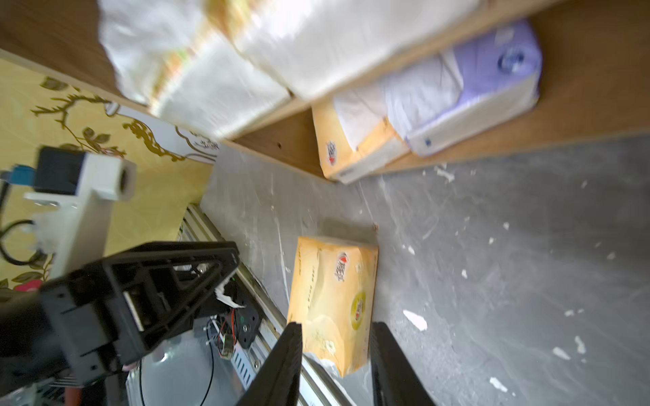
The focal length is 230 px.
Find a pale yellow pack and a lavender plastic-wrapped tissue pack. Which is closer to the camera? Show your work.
Pale yellow pack: pixel (335, 269), depth ≈ 25.2 cm
Lavender plastic-wrapped tissue pack: pixel (493, 66), depth ≈ 16.9 cm
Compare the depths: 16.9 < 25.2
Closer to the camera: lavender plastic-wrapped tissue pack
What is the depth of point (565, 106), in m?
0.186
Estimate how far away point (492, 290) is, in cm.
21.1
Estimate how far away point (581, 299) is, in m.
0.177
